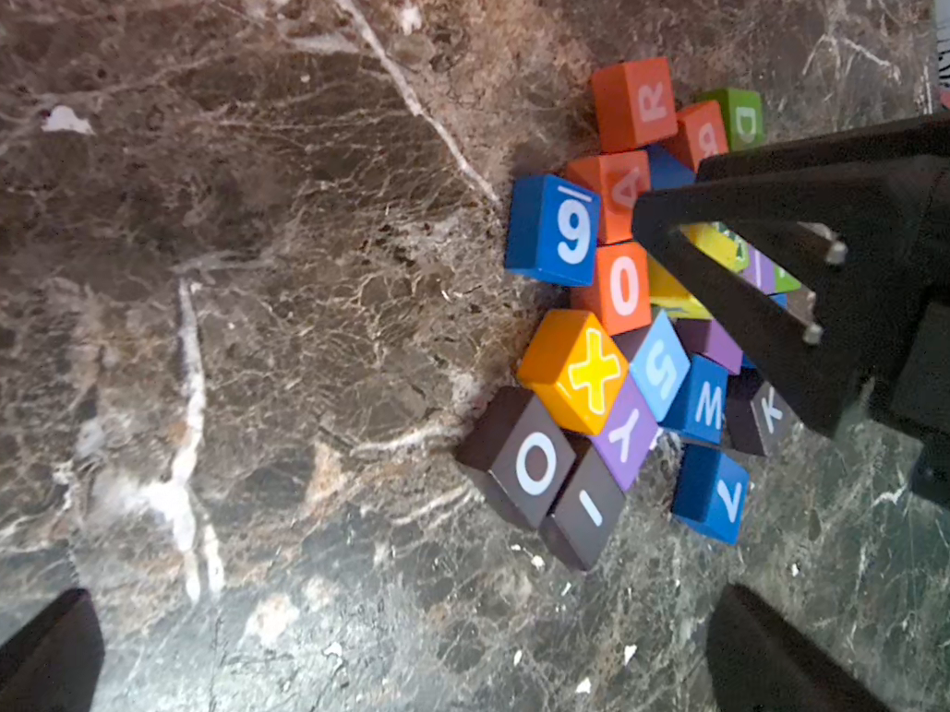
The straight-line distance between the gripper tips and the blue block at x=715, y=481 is 213 mm.
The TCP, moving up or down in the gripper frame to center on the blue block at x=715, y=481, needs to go 104 mm down.
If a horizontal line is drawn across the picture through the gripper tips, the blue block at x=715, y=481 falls above it.
